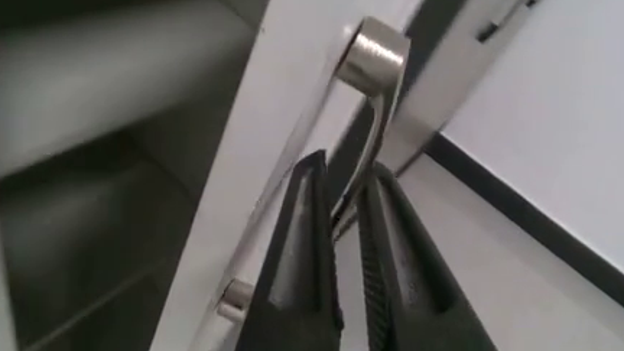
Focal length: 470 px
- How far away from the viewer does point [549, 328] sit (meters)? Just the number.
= 0.866
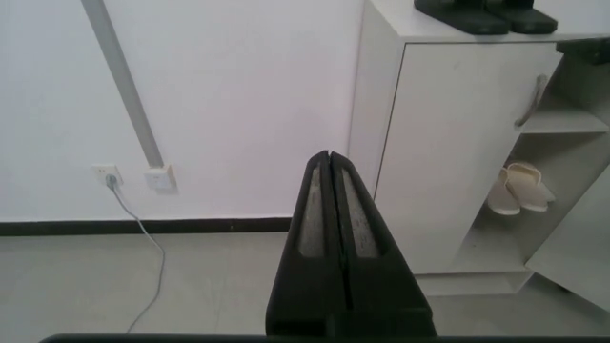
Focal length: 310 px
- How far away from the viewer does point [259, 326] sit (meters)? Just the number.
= 0.747
